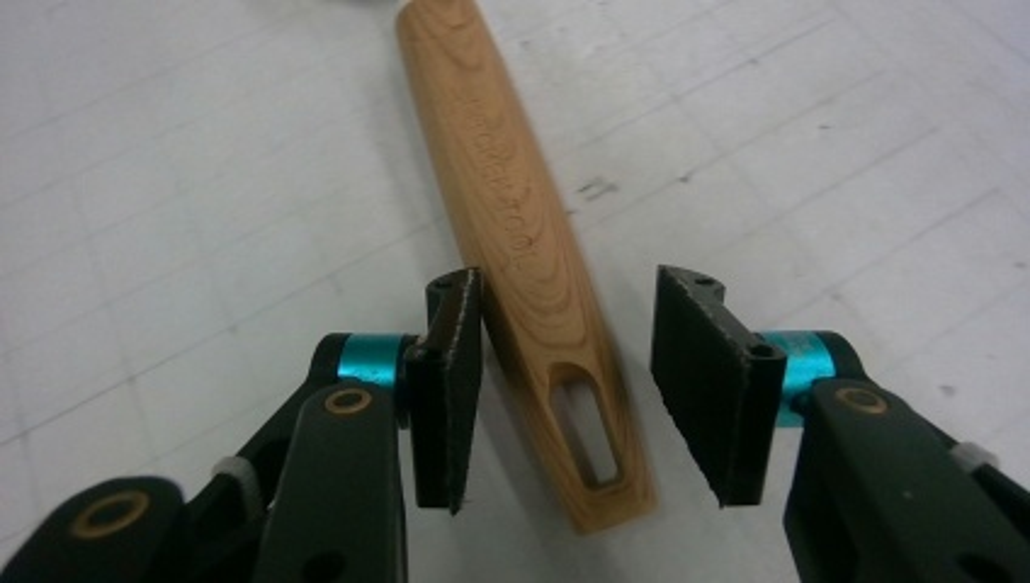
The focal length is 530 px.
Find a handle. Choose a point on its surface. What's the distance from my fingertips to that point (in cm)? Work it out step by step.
Where the fingertips would meet: at (556, 321), depth: about 11.2 cm
Handle: at (542, 312), depth: about 9.2 cm
Ahead = object depth - fingertip depth = 9.2 - 11.2 = -2.0 cm
Right of the fingertips: about -0.4 cm
Down from the fingertips: about -0.3 cm
Total distance = sqrt(ahead^2 + right^2 + down^2) = sqrt((-2.0)^2 + (-0.4)^2 + (-0.3)^2) = 2.1 cm
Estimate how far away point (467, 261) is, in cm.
11.8
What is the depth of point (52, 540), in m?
0.047
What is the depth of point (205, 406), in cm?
11.3
